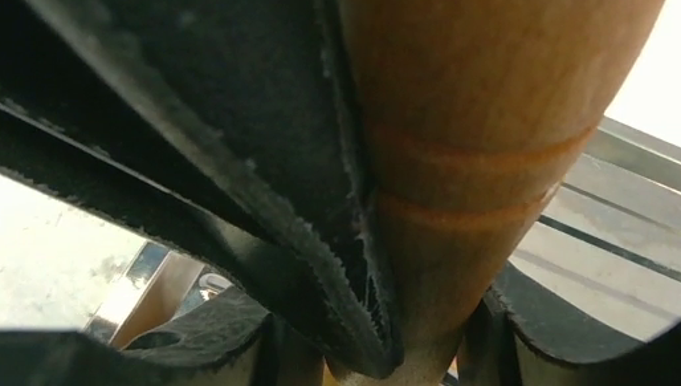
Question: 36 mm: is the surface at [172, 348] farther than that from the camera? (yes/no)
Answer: yes

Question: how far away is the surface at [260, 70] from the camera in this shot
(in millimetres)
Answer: 41 mm

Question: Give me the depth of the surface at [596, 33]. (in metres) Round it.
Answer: 0.04 m

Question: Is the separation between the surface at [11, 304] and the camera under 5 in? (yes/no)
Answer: no

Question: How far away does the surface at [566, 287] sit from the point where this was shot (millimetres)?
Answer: 233 mm

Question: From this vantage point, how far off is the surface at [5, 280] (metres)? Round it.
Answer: 0.21 m

